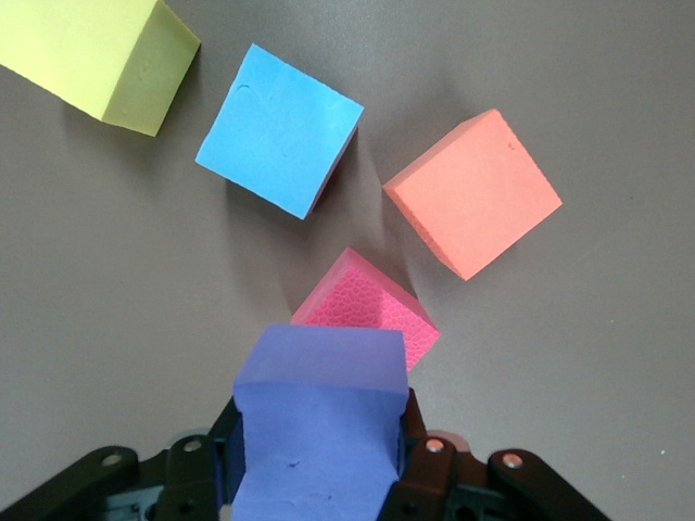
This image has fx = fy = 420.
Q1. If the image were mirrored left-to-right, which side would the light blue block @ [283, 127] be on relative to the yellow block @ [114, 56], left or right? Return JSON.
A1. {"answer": "left"}

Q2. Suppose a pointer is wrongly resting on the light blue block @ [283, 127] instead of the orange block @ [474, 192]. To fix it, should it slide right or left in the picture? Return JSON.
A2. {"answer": "right"}

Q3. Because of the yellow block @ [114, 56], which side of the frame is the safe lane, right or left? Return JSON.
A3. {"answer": "right"}

